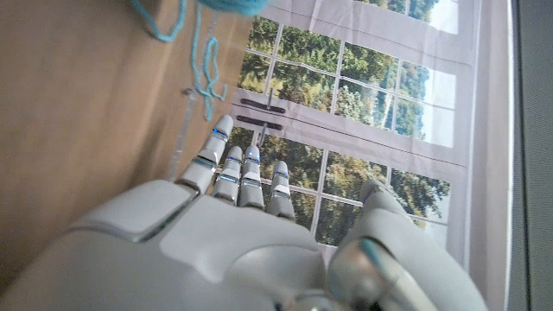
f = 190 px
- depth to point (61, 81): 9 centimeters
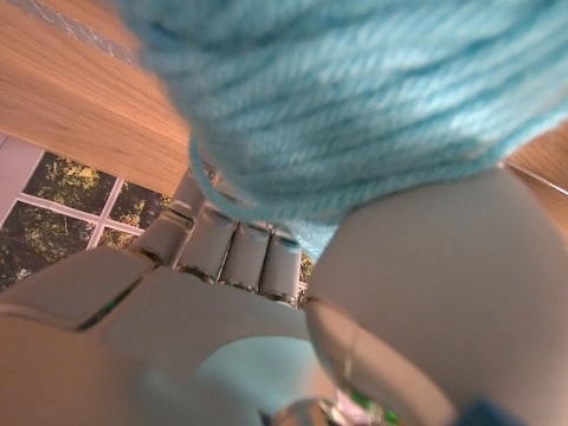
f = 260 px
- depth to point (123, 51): 25 centimeters
